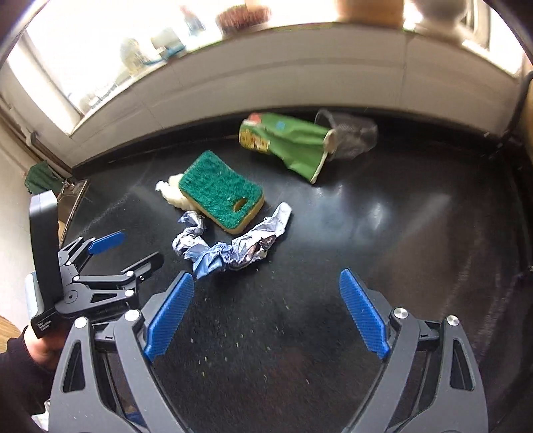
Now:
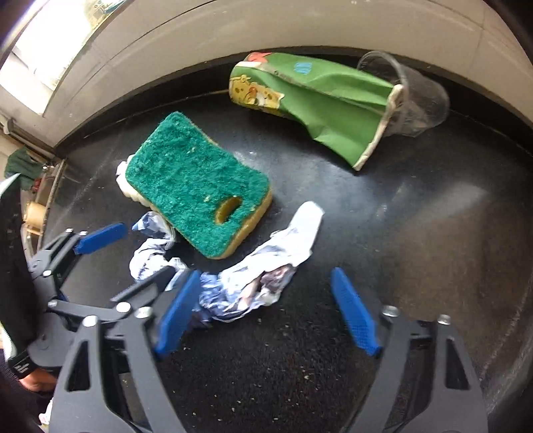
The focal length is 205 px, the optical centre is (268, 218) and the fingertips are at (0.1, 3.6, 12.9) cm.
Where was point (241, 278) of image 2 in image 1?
[247, 243]
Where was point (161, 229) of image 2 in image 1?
[195, 222]
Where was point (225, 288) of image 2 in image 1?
[235, 250]
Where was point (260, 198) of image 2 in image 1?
[257, 198]
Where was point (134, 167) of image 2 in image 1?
[185, 180]
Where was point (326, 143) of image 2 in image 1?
[294, 169]
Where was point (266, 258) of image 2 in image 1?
[260, 232]
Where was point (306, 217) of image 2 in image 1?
[282, 210]
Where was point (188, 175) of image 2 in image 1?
[218, 186]
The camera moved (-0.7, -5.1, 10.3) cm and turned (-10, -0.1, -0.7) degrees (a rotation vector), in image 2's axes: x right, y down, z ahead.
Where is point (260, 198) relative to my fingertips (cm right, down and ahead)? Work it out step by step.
Match in image 1: (257, 198)
Lens distortion: small
Corrected for the turn = (257, 198) rotated by (10, 0.1, 0.7) degrees = (257, 161)
Parallax in y = 161 - 198 = -37 px
Pixels from centre = 161 - 218 = -57 px
Depth = (focal length × move down - pixels from centre × move ahead) / parallax = (205 × (-5.1) - (-57) × 10.3) / (-37) = (-1045.5 - (-587.1)) / (-37) = -458.4 / (-37) = 12.4 cm
Right of the camera = (x - centre x) × depth / focal length = (260 - 268) × 12.4 / 205 = -0.5 cm
Down from the camera = (y - centre y) × depth / focal length = (198 - 218) × 12.4 / 205 = -1.2 cm
From the fingertips = (right, down, depth) - fingertips = (-0.5, -1.2, 12.4) - (0.1, 3.6, 12.9) = (-0.6, -4.8, -0.5) cm
Between the fingers? no
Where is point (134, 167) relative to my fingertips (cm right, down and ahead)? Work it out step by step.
Match in image 1: (185, 180)
Lens distortion: too large to triangulate
Depth by eye ≈ 11.6 cm
Right of the camera ≈ -9.3 cm
Down from the camera ≈ -3.5 cm
From the fingertips = (right, down, depth) - fingertips = (-9.3, -3.5, 11.6) - (0.1, 3.6, 12.9) = (-9.4, -7.1, -1.3) cm
Between the fingers? no
